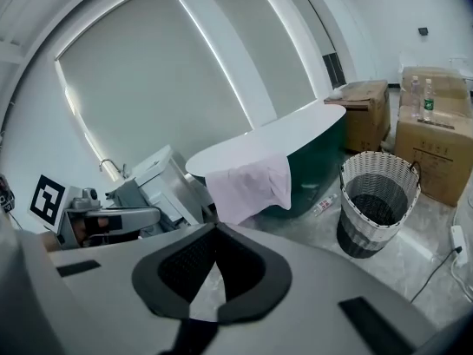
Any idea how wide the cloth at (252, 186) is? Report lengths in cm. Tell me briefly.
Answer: Approximately 31.9cm.
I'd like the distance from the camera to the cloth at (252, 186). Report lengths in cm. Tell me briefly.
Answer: 49.5cm from the camera.
